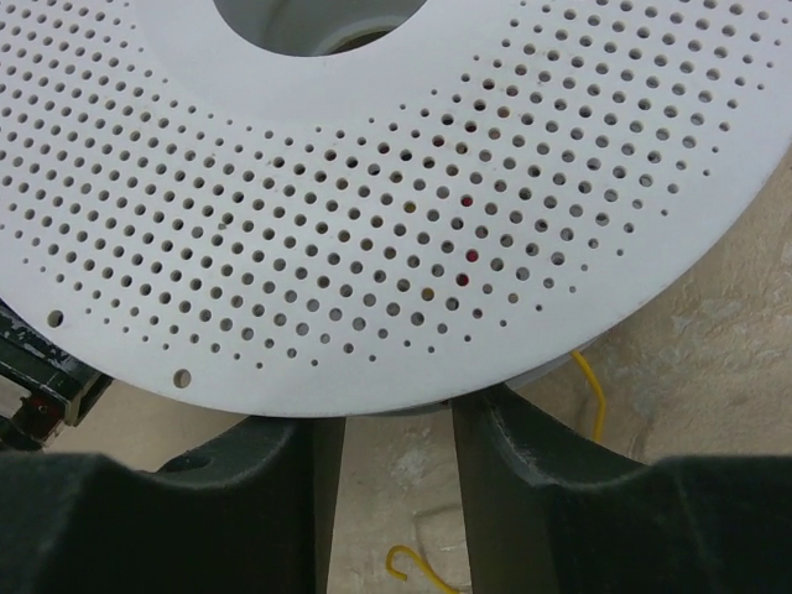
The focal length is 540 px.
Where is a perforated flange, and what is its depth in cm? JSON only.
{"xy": [305, 235], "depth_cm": 9.3}
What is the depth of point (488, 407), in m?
0.101
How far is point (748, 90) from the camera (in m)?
0.087
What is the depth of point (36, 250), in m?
0.099
